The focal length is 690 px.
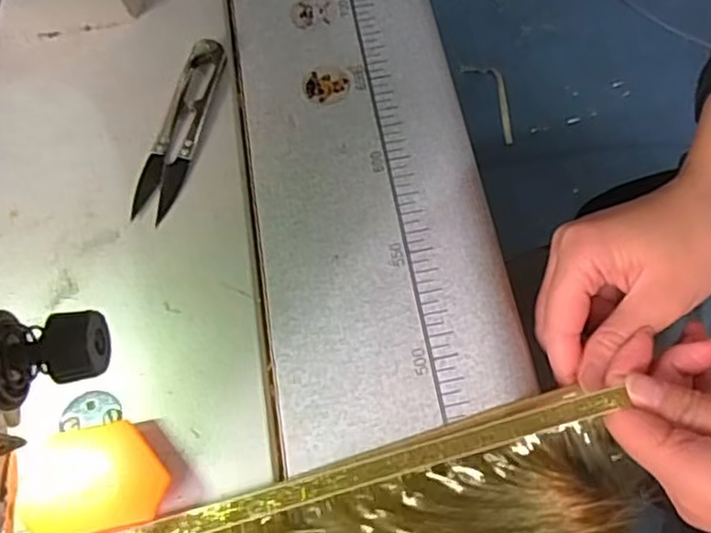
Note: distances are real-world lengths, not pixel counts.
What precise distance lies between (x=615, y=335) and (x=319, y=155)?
0.16 m

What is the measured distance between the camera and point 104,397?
0.30 meters

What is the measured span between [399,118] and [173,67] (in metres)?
0.12

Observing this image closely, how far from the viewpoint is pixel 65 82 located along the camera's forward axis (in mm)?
369

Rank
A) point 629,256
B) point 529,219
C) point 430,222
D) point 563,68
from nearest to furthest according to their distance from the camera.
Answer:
point 629,256 < point 430,222 < point 529,219 < point 563,68

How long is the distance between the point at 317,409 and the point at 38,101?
218 mm

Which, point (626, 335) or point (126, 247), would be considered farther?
point (126, 247)

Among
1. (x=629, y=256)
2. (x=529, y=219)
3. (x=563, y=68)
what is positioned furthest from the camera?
(x=563, y=68)

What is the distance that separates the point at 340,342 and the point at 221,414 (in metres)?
0.06

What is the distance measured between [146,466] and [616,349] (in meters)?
0.19

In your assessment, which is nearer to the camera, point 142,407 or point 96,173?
point 142,407

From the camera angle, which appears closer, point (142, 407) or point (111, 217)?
point (142, 407)

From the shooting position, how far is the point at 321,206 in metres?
0.33

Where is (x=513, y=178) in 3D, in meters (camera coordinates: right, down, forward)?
(0.264, -0.148, 1.126)

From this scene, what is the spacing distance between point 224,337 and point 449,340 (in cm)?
9.6

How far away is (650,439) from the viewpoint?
254 millimetres

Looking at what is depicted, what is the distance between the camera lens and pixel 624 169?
3.622 ft

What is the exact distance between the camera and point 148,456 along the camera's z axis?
28.0cm

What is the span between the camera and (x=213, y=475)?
0.28 m

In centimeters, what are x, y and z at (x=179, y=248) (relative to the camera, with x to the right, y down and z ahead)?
(-7.9, -0.9, 32.4)

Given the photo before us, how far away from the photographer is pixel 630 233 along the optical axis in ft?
0.93

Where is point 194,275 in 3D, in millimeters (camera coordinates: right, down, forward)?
(-71, 3, 319)

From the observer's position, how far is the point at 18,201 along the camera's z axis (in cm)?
34.1
